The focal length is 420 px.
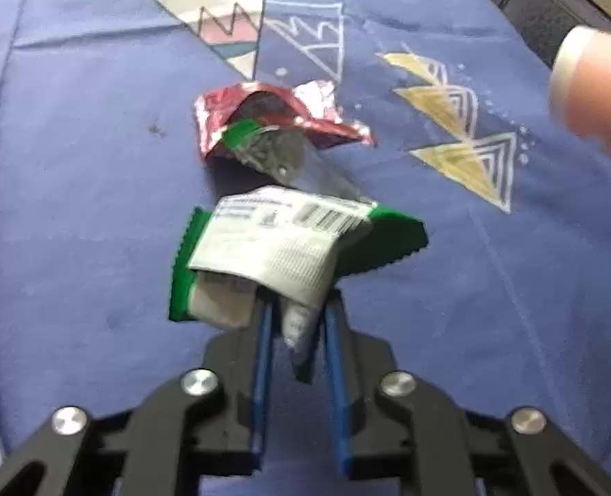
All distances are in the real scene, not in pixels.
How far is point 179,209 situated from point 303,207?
9.3 cm

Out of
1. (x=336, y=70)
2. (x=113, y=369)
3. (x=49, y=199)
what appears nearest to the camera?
(x=113, y=369)

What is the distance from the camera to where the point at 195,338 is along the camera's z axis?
0.556 feet

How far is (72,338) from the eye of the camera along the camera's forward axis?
5.98 inches

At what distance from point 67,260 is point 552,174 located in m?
0.323

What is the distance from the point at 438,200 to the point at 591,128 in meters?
0.106

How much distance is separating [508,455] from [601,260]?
281 mm

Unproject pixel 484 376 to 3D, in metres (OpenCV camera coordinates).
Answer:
(0.091, 0.067, 0.199)

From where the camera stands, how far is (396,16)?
33.1 centimetres

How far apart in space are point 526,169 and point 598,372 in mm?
154

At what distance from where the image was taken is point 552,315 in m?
0.231

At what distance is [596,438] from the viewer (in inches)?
7.81

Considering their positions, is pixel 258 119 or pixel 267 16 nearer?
pixel 258 119

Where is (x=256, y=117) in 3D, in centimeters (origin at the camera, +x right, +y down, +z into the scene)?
(-2.3, -6.1, 19.0)

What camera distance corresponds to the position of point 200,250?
12.4 centimetres

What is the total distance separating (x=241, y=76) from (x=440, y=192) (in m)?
0.142

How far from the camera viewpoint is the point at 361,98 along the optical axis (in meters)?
0.261

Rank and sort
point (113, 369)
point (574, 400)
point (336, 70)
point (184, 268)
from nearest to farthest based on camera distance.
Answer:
point (184, 268)
point (113, 369)
point (574, 400)
point (336, 70)

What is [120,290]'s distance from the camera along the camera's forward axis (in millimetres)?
168

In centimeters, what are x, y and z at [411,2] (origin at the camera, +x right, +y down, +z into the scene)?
(10.5, -23.7, 35.6)

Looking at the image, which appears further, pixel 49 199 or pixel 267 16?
pixel 267 16

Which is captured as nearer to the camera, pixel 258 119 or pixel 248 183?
pixel 258 119

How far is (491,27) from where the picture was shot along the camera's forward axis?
0.376 metres
